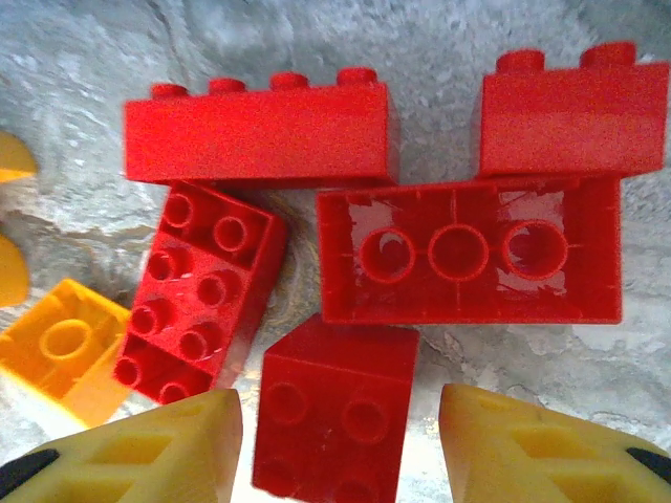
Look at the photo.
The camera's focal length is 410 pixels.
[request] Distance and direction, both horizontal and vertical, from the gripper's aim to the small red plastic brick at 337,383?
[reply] The move is 0.0 inches to the left and 0.5 inches up.
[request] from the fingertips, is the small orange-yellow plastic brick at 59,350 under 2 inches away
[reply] No
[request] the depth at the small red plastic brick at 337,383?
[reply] Somewhere near 3.3 inches.
